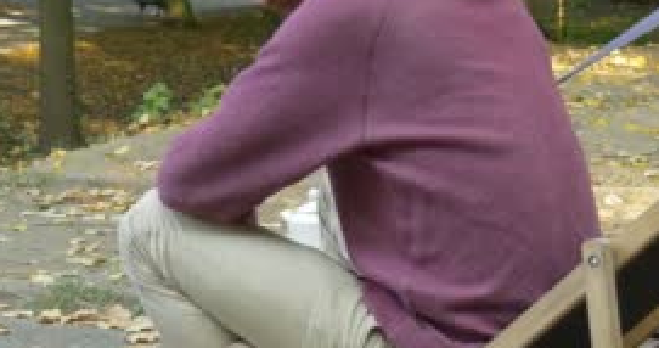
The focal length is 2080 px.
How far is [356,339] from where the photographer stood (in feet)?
11.9

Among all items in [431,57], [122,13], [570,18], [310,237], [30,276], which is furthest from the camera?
[122,13]

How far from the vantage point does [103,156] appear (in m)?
10.6

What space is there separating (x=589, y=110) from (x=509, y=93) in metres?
8.81

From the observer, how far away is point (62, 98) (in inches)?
681

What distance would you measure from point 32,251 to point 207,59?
17745 mm

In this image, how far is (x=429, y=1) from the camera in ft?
11.4

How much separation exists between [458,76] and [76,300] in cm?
349

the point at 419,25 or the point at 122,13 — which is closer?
the point at 419,25

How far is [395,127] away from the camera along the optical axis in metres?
3.47

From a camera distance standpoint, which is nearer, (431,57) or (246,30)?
(431,57)

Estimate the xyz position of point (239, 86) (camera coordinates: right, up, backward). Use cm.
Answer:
(-15, 15, -355)

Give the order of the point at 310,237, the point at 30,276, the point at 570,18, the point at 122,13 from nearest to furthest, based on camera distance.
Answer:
the point at 310,237
the point at 30,276
the point at 570,18
the point at 122,13

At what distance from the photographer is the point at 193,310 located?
3757 mm

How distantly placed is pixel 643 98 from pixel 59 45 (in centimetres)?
626

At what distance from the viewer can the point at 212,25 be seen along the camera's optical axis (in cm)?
2973

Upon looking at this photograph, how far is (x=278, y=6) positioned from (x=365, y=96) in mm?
477

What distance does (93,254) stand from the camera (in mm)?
7780

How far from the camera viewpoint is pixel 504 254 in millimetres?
3492

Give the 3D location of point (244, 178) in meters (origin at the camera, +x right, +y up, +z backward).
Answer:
(-0.15, -0.01, -3.58)

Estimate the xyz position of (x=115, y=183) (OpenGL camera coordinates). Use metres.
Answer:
(-1.00, -0.05, -9.76)

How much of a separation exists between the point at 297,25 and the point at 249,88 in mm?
147

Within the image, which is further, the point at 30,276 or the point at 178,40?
the point at 178,40
